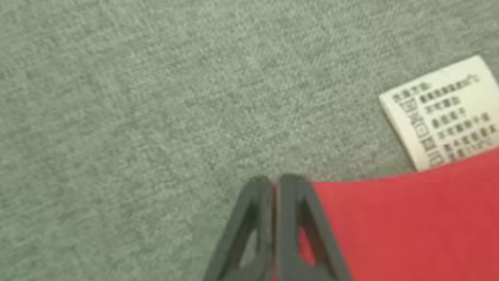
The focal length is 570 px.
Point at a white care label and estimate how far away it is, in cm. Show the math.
Location: (445, 109)
Opposite edges: (432, 72), (466, 156)
Span in the image = √((466 - 432)² + (156 - 72)²) = 91 px
Real span ≈ 2.1 cm
Depth = focal length · real span / span in the image = 570 · 2.1 / 91 = 13.2 cm
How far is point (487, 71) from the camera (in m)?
0.131
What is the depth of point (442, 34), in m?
0.132
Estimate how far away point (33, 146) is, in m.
0.110
